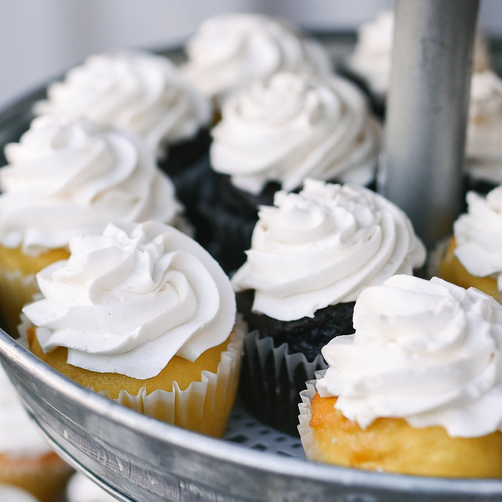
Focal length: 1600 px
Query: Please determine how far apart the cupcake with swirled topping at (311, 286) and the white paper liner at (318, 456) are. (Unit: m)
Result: roughly 0.056 metres
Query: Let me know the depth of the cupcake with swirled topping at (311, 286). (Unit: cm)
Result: roughly 47.2 centimetres
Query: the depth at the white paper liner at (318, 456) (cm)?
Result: roughly 43.9 centimetres
